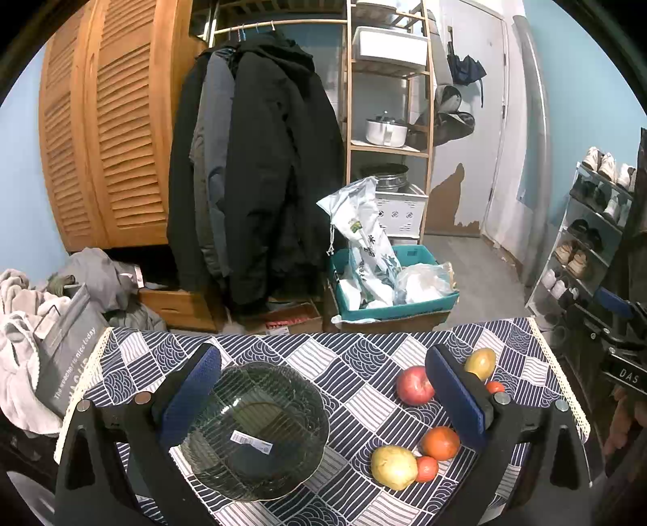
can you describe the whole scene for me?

a table with a blue and white patterned cloth holds a dark see-through bowl and some loose fruit and veg, with black gripper jaws reaching in from the bottom. behind it there are dark jackets hanging up, a louvered wooden cupboard, a shelving unit and a rack of shoes. some clothes are piled up on the left.

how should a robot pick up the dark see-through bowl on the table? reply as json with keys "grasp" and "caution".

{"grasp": "pinch the rim with one jaw inside and one outside, then lift slowly and keep it level", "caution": "it may be breakable, so squeeze gently and don't knock it on the table"}

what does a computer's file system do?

it organizes how files are stored, named and found on a drive.

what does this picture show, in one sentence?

it shows two black grippers with blue pads over a cloth-covered table with a bowl and produce, in a cluttered room with coats and shoes in the background.

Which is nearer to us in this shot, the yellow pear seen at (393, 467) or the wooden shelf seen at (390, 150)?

the yellow pear

